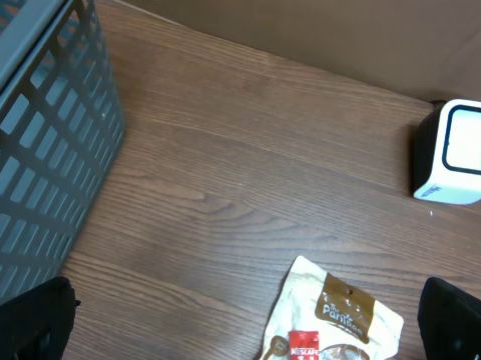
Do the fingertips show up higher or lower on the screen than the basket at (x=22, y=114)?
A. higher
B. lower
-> B.
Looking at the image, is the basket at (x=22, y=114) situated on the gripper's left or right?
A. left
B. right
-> A.
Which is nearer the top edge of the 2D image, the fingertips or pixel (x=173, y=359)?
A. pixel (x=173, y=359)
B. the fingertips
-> B.
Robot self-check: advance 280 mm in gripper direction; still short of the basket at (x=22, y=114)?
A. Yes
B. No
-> B.
